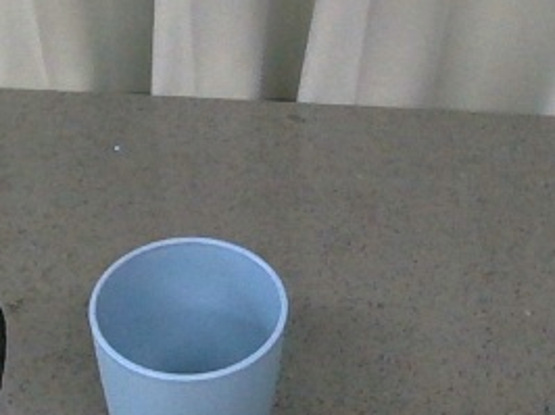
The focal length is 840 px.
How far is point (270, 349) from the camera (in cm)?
31.8
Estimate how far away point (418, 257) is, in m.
0.524
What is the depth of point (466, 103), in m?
0.701
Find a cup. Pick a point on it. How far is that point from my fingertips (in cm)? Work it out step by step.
Where the fingertips would meet: at (339, 316), depth: about 10.2 cm
Cup: at (190, 311), depth: about 38.6 cm
Forward = object depth - fingertip depth = 38.6 - 10.2 = 28.4 cm
Right of the fingertips: about -4.4 cm
Down from the fingertips: about 5.7 cm
Distance = sqrt(forward^2 + right^2 + down^2) = sqrt(28.4^2 + (-4.4)^2 + 5.7^2) = 29.3 cm
